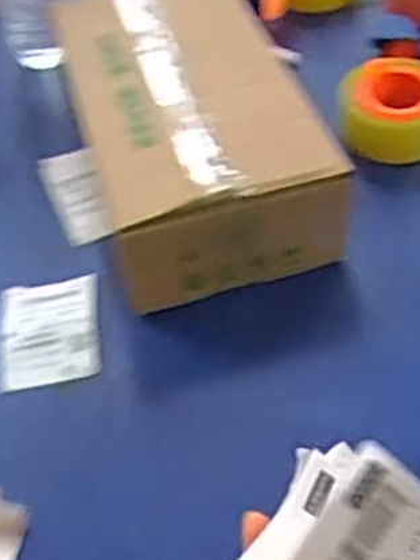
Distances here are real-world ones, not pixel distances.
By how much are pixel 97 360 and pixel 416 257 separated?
285mm

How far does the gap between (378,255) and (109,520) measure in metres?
0.31

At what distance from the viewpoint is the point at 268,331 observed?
64.4 cm

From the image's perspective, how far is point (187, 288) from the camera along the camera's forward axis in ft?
2.15

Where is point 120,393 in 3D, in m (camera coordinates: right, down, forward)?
(-0.070, 0.089, 0.625)

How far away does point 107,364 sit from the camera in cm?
64.4

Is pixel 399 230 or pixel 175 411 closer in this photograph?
pixel 175 411

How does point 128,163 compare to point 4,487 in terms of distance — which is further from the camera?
point 128,163

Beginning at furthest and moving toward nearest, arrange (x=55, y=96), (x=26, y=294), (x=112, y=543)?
(x=55, y=96) > (x=26, y=294) > (x=112, y=543)

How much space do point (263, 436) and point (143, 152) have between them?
24.9 cm

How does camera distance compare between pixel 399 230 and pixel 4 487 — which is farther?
pixel 399 230

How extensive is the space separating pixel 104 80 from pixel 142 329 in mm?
245

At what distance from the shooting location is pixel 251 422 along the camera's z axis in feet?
1.97

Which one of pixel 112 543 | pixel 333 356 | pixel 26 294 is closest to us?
pixel 112 543

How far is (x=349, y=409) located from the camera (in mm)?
600

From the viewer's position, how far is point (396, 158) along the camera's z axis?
77.6 cm

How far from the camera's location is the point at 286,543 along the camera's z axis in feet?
0.88

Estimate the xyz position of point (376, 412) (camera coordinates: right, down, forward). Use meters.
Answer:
(0.124, 0.098, 0.596)

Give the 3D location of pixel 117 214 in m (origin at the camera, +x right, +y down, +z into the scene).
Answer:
(-0.082, -0.058, 0.704)

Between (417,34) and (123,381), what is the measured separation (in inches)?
18.98

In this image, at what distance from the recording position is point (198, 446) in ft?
1.97

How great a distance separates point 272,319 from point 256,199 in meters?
0.10

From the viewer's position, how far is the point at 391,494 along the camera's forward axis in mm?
264
